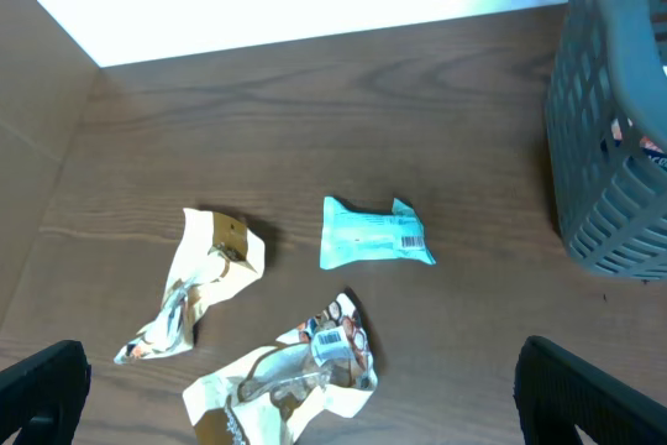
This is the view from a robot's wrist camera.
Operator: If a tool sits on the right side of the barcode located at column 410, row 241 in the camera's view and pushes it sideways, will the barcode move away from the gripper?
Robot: no
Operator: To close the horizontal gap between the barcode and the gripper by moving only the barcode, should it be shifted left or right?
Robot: left
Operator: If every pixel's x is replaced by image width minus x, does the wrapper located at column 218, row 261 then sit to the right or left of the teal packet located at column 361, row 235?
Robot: right
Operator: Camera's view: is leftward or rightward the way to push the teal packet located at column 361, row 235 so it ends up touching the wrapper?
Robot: leftward
